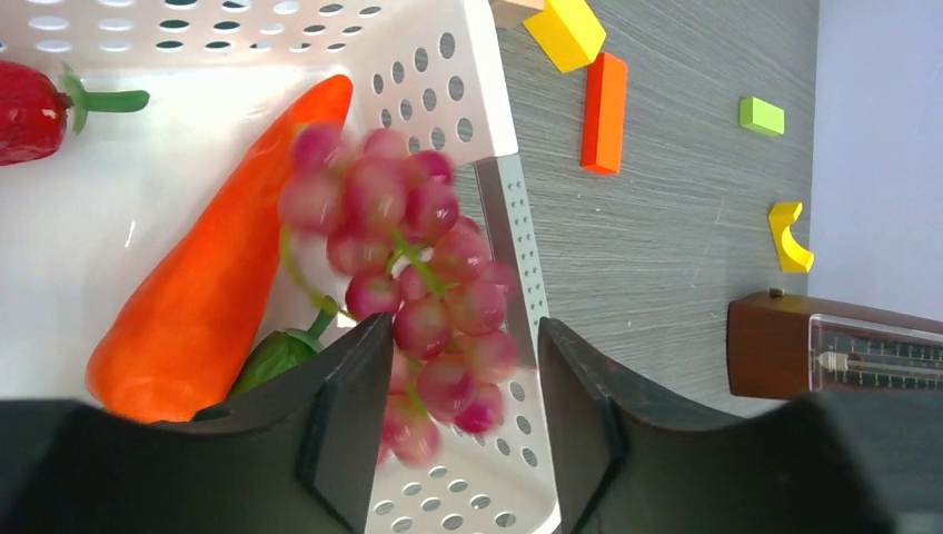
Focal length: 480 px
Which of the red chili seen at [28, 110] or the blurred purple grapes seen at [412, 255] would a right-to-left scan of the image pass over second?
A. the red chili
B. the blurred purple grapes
A
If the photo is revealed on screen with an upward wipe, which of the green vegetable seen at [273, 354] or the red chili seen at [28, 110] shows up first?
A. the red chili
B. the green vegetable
B
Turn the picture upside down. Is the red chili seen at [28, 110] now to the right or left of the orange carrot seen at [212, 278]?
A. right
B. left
A
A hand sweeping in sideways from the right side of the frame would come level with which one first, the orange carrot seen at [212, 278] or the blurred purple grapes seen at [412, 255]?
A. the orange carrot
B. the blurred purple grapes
B
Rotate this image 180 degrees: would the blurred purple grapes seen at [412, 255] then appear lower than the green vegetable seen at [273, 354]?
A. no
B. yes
B
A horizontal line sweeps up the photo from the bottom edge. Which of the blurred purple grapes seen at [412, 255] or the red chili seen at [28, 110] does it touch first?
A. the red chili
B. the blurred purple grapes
B
